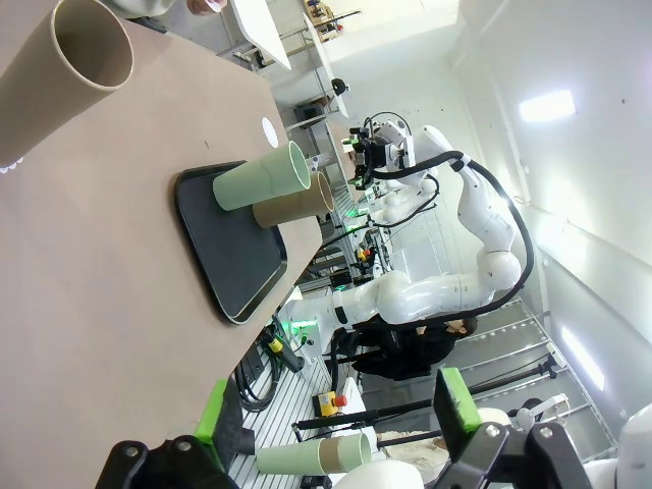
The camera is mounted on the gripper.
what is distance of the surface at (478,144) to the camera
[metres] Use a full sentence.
The estimated depth of the surface at (478,144) from the camera is 4.79 metres.
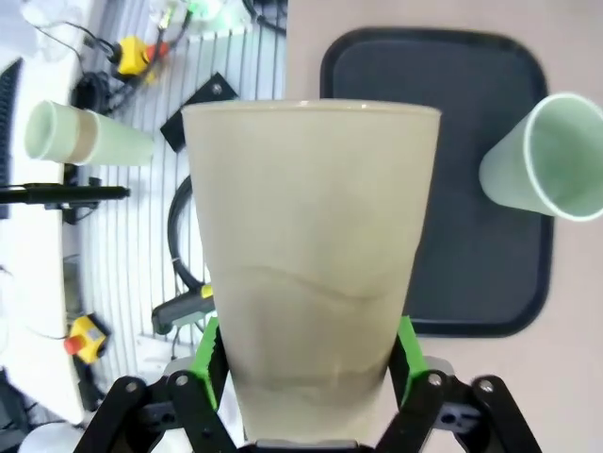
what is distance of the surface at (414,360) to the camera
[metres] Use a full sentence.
The estimated depth of the surface at (414,360) from the camera is 0.11 metres.
